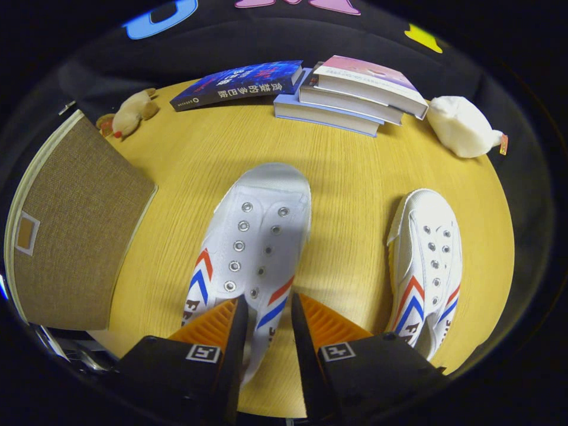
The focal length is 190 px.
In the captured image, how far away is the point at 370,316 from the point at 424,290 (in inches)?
2.57

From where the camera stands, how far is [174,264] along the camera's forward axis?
192 millimetres

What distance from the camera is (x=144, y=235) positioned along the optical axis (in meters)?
0.210

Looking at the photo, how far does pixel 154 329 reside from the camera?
15.4cm

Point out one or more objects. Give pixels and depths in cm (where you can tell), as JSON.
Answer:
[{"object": "brown fabric storage box", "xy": [76, 236]}, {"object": "white plush toy", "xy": [461, 127]}, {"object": "small brown plush toy", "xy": [134, 112], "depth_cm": 30.2}, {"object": "round wooden table", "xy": [349, 177], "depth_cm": 22.8}, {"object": "white canvas shoe", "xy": [257, 231], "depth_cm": 15.2}, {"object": "dark blue book", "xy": [236, 82], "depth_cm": 25.7}]

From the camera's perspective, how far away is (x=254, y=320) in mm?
121

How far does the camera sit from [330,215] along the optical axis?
0.681 feet

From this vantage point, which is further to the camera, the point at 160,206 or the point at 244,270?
the point at 160,206

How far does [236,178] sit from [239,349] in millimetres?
212

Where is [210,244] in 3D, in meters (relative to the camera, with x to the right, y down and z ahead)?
(-0.059, 0.029, 0.148)

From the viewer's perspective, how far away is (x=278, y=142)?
0.262m

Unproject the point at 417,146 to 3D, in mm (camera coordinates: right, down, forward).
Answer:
(228, -131, 254)

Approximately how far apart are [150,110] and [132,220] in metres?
0.352

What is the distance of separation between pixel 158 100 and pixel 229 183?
493 mm

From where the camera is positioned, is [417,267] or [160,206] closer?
[417,267]

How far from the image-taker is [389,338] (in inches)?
2.52

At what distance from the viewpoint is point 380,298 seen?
161 millimetres
